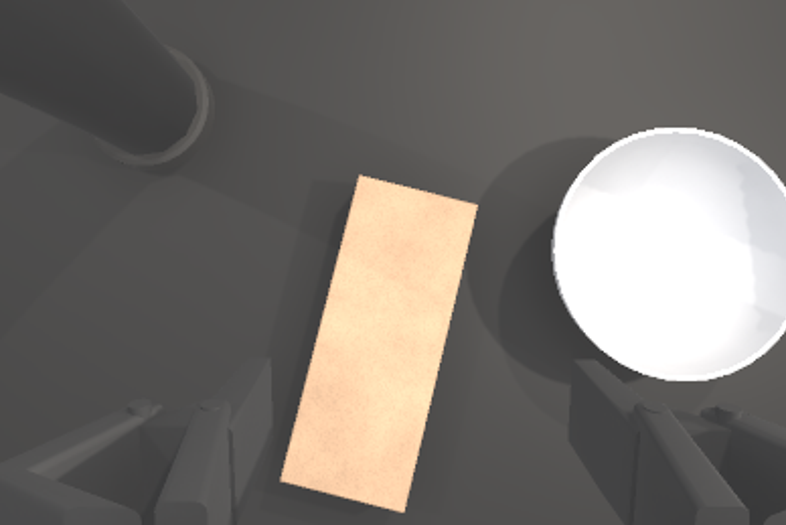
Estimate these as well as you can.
Prompt: Give the along-axis distance from the fingertip plane to the box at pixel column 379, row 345.
Response: 0.210 meters

Prompt: Give the along-axis distance from the fingertip plane to the bowl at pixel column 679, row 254.
Response: 0.260 meters

Prompt: Give the along-axis distance from the fingertip plane to the spot at pixel column 357, row 197.
Response: 0.233 meters

Prompt: Give the along-axis distance from the fingertip plane to the spot at pixel column 641, row 33.
Response: 0.303 meters

Prompt: Give the along-axis distance from the fingertip plane to the spot at pixel column 635, row 351.
Response: 0.216 meters

